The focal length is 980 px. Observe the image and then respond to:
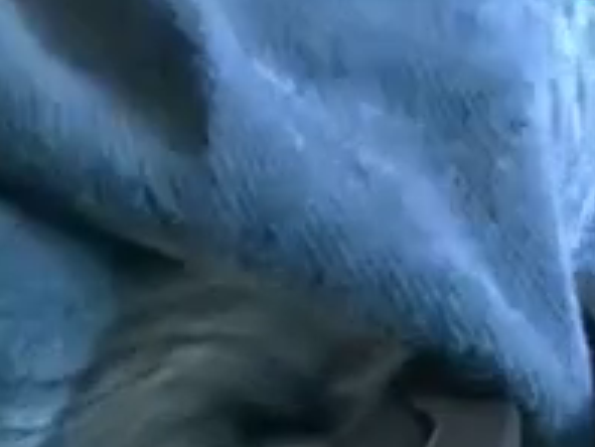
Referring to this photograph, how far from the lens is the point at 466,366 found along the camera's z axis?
7.8 centimetres

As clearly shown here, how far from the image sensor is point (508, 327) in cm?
8.5

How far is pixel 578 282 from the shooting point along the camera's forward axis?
100mm

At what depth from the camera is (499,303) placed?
8.4cm
